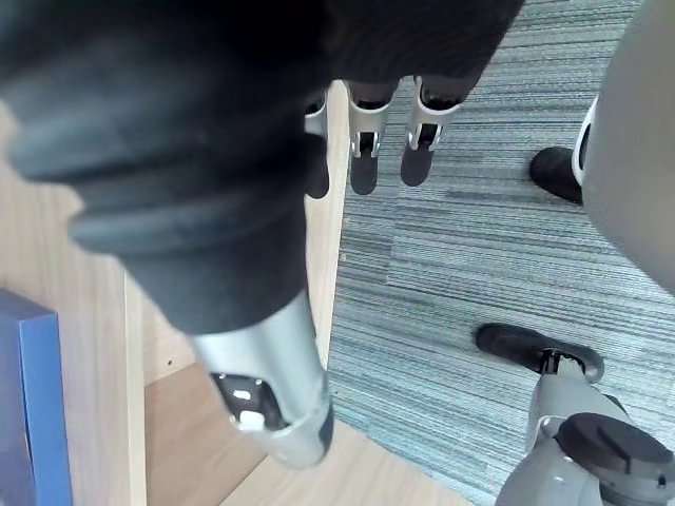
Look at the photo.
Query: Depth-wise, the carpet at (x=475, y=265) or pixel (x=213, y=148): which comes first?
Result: Pixel (x=213, y=148)
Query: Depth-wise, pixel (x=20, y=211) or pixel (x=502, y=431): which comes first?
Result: Pixel (x=20, y=211)
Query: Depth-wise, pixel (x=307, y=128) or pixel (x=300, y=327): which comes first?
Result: Pixel (x=300, y=327)
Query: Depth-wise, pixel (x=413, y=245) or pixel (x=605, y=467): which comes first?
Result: Pixel (x=605, y=467)
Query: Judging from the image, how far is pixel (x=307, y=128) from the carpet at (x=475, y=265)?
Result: 55 cm
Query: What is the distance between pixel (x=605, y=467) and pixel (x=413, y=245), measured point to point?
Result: 46 cm
